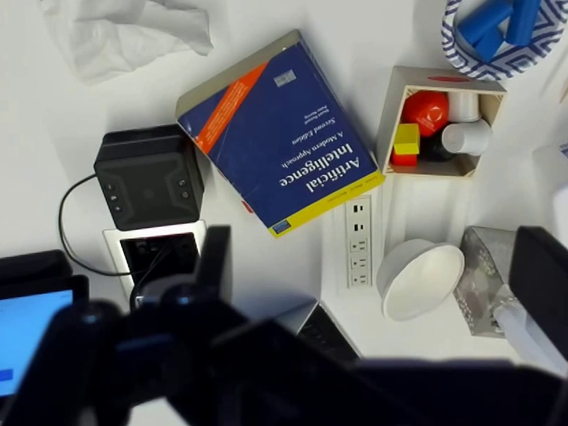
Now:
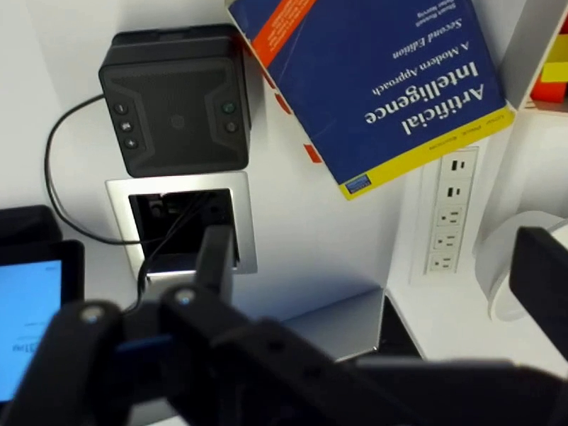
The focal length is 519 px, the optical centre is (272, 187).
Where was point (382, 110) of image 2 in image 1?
[291, 177]
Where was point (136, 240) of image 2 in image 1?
[127, 272]
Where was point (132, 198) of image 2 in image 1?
[122, 241]
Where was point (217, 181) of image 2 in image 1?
[182, 229]
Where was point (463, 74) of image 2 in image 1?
[343, 152]
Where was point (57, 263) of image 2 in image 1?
[69, 292]
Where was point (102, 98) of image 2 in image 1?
[96, 178]
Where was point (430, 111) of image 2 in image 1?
[325, 176]
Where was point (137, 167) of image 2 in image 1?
[123, 224]
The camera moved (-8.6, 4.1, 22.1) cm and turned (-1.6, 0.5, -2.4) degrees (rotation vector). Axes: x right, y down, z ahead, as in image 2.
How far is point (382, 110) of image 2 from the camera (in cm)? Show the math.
In image 1: (291, 177)
Lens distortion: small
With the camera's turn undone = (291, 177) rotated by (1.6, -0.5, 2.4) degrees = (287, 163)
Shift in x = 287 - 382 = -95 px
Pixels from centre = 287 - 272 = 15 px
Depth = (focal length × move right - pixels from centre × move ahead) / shift = (519 × (-8.6) - 15 × 22.1) / (-95) = (-4463.4 - 331.5) / (-95) = -4794.9 / (-95) = 50.5 cm
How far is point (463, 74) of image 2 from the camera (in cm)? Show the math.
In image 1: (343, 152)
Lens distortion: small
With the camera's turn undone = (343, 152) rotated by (1.6, -0.5, 2.4) degrees = (340, 140)
Shift in x = 340 - 463 = -123 px
Pixels from centre = 340 - 272 = 68 px
Depth = (focal length × move right - pixels from centre × move ahead) / shift = (519 × (-8.6) - 68 × 22.1) / (-123) = (-4463.4 - 1502.8) / (-123) = -5966.2 / (-123) = 48.5 cm
